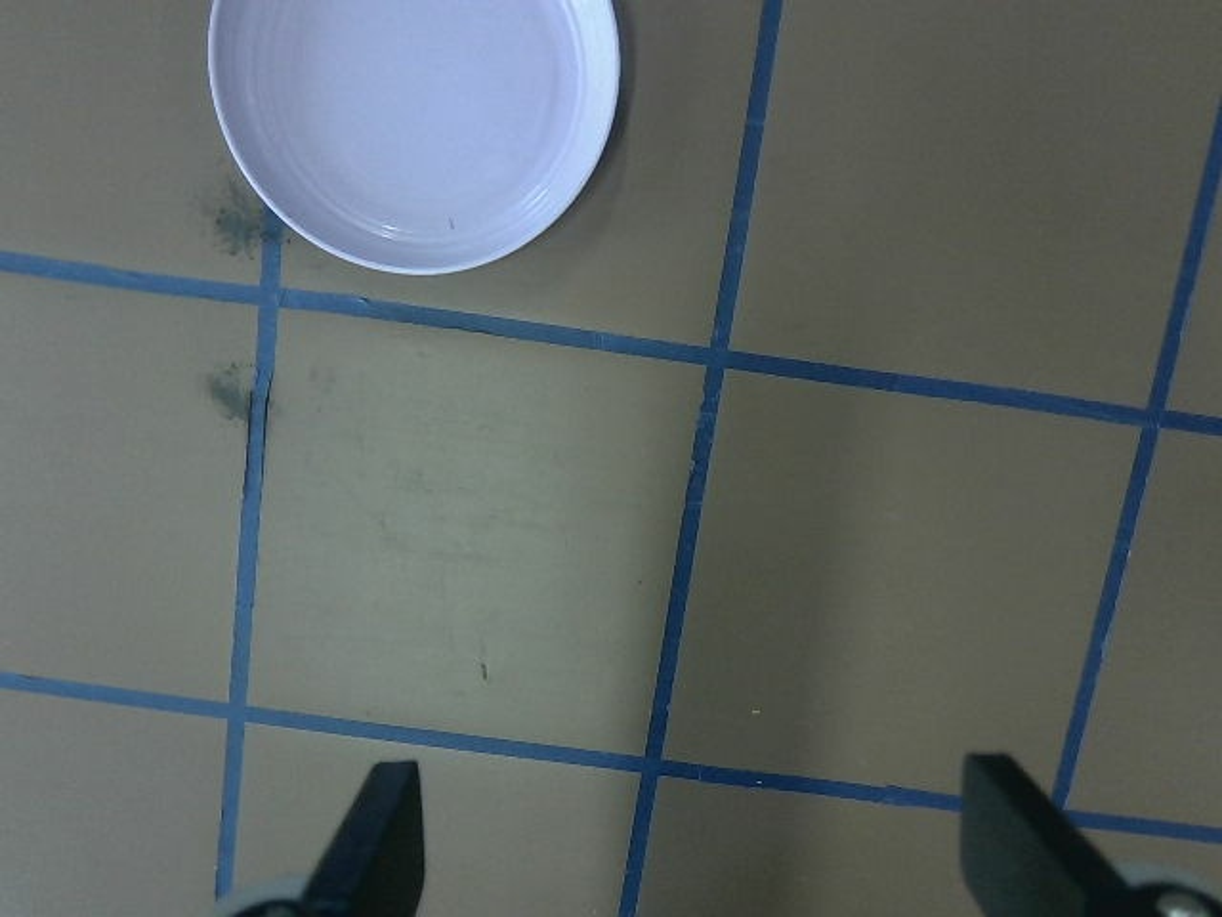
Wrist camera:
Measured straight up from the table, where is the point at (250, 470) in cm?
0.0 cm
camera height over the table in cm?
47.6 cm
